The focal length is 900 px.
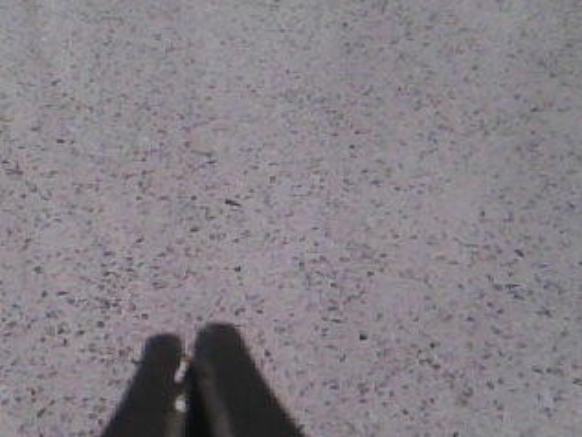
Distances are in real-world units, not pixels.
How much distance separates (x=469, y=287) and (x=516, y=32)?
165mm

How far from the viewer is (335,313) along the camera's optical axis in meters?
0.292

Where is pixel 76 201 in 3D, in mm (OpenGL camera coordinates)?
(-79, 6, -326)

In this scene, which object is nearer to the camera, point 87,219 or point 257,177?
point 87,219

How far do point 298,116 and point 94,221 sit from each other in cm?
9.8

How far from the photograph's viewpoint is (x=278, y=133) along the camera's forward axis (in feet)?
1.180

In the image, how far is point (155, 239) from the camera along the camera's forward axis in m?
0.312

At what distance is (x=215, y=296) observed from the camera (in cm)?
29.4

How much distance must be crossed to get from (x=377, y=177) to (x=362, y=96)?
5.3cm

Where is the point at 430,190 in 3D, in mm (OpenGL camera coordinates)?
(50, 11, -337)

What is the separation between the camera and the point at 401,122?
36.7cm

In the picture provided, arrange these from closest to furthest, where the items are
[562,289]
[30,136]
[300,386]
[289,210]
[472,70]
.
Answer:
[300,386] → [562,289] → [289,210] → [30,136] → [472,70]

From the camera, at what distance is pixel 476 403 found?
10.63 inches

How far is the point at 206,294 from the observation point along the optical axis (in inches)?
11.60

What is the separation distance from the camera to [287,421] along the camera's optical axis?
3.58 inches

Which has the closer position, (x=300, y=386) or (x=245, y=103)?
(x=300, y=386)

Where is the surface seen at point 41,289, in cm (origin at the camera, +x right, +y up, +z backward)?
(-8.2, -2.4, -29.3)

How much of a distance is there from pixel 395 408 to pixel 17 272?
0.425ft

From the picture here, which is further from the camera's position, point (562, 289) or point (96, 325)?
point (562, 289)

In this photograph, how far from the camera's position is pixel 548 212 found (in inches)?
13.04

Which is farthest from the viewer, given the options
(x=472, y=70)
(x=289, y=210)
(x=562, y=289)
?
(x=472, y=70)

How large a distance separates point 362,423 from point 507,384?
45 mm

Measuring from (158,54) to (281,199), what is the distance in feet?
0.367
